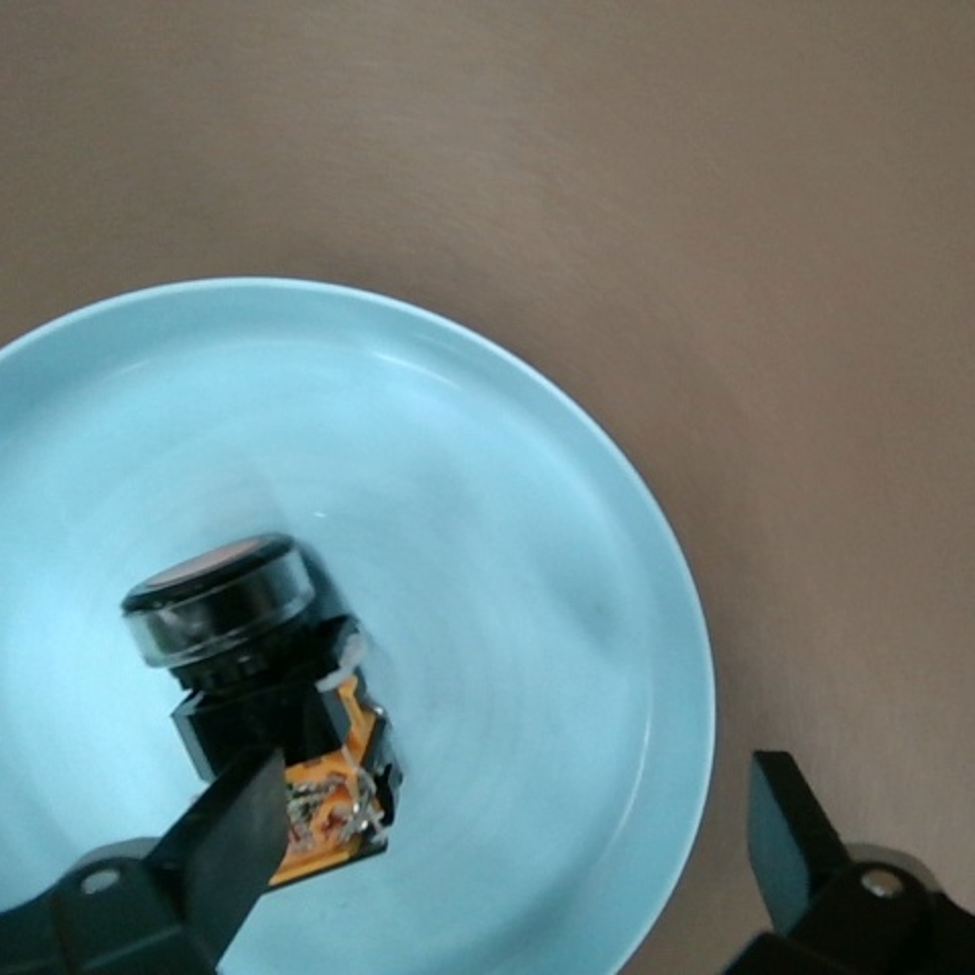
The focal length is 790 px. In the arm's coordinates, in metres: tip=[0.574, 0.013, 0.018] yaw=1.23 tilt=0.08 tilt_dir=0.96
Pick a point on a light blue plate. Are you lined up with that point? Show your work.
Light blue plate: pixel (175, 421)
Going straight down, the gripper lands at: (516, 750)
Error right in the picture ~ -0.074 m
Error up in the picture ~ 0.079 m
Picture right, in the arm's axes = (cos(yaw), sin(yaw)) = (cos(1.23), sin(1.23)) = (0.334, 0.942)
Picture up, in the arm's axes = (-sin(yaw), cos(yaw)) = (-0.942, 0.334)
Move = error right * picture right + error up * picture up = -0.074 * (0.334, 0.942) + 0.079 * (-0.942, 0.334) = (-0.099, -0.043) m
Goal = tip + move = (0.574, 0.013) + (-0.099, -0.043) = (0.475, -0.030) m
Length of the move = sqrt((-0.099)**2 + (-0.043)**2) = 0.108 m
Lined up (within 0.02 m)? 0.108 >= 0.02, so no
